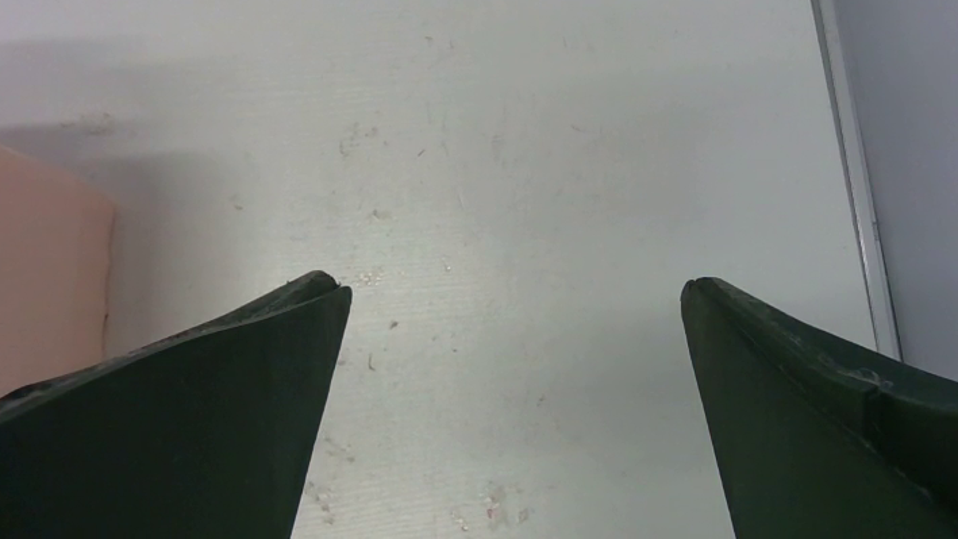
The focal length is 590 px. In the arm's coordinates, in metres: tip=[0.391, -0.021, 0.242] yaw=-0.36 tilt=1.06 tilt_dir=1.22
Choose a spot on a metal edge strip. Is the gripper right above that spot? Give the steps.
Metal edge strip: pixel (841, 134)
Spot straight below the gripper: (519, 309)
Gap right in the image ≈ 0.225 m
Gap up in the image ≈ 0.122 m
Image right, in the arm's axes = (cos(yaw), sin(yaw)) = (cos(-0.36), sin(-0.36)) = (0.936, -0.352)
Image up, in the arm's axes = (-sin(yaw), cos(yaw)) = (0.352, 0.936)
Move = gap right * image right + gap up * image up = 0.225 * (0.936, -0.352) + 0.122 * (0.352, 0.936) = (0.254, 0.035) m
Goal = tip + move = (0.391, -0.021) + (0.254, 0.035) = (0.645, 0.014) m
Length of the move = sqrt(0.254^2 + 0.035^2) = 0.256 m
Lined up (within 0.02 m)? 0.256 >= 0.02, so no
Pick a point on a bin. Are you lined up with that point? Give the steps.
Bin: pixel (30, 262)
Spot straight below the gripper: (519, 309)
Gap right in the image ≈ -0.258 m
Gap up in the image ≈ 0.021 m
Image right, in the arm's axes = (cos(yaw), sin(yaw)) = (cos(-0.36), sin(-0.36)) = (0.936, -0.352)
Image up, in the arm's axes = (-sin(yaw), cos(yaw)) = (0.352, 0.936)
Move = gap right * image right + gap up * image up = -0.258 * (0.936, -0.352) + 0.021 * (0.352, 0.936) = (-0.234, 0.110) m
Goal = tip + move = (0.391, -0.021) + (-0.234, 0.110) = (0.157, 0.089) m
Length of the move = sqrt((-0.234)^2 + 0.110^2) = 0.259 m
Lined up (within 0.02 m)? 0.259 >= 0.02, so no
